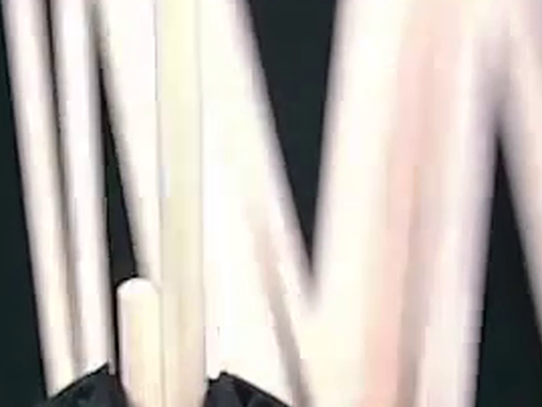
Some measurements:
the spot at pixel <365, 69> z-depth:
0.215 meters
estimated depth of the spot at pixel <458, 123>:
0.220 meters
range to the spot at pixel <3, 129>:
0.205 meters
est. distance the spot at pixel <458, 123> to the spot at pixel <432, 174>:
0.013 meters
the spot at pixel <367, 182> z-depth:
0.215 meters
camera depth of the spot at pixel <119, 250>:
0.208 meters
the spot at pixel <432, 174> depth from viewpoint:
0.219 meters
